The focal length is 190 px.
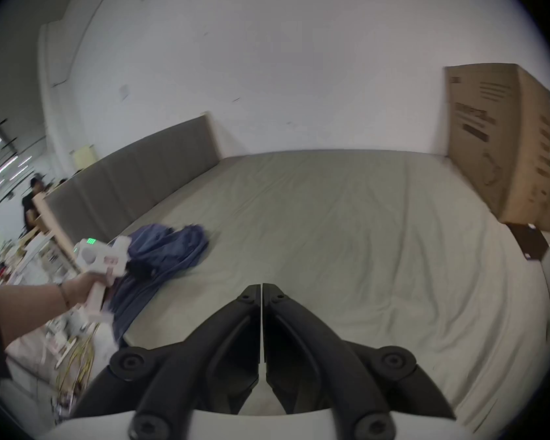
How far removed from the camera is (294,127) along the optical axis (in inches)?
39.93

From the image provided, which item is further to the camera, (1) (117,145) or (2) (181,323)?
(1) (117,145)

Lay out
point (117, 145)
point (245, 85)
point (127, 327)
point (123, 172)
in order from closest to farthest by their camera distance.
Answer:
point (127, 327), point (123, 172), point (245, 85), point (117, 145)

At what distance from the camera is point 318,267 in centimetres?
38.1

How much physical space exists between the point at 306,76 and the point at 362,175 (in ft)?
2.06

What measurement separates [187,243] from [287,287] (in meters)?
0.31

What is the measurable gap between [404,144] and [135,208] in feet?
4.79

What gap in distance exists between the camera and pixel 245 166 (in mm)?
1015

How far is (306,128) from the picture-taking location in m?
0.99

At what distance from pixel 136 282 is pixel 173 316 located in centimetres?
15.2

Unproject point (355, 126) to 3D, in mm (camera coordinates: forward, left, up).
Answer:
(879, -450, 502)

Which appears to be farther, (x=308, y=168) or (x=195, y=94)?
(x=195, y=94)

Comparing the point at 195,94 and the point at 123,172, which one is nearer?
the point at 123,172

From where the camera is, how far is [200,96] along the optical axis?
1.07 m

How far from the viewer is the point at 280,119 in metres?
1.01

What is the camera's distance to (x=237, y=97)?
1004 mm

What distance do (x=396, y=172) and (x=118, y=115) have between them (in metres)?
2.76

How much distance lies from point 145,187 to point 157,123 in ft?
3.42

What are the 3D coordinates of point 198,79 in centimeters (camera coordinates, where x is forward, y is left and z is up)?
(98.6, 52.3, 98.9)

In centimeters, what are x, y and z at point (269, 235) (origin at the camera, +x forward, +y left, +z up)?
(49.5, 1.5, -4.1)

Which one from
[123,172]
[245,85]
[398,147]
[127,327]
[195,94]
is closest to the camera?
[127,327]

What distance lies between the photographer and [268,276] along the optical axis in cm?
38.7

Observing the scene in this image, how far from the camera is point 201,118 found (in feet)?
3.52
